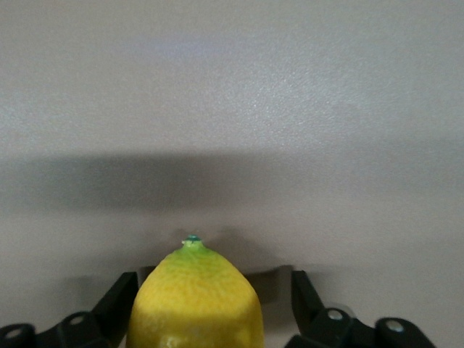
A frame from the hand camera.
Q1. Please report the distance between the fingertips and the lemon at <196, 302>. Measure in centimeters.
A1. 6.1 cm.

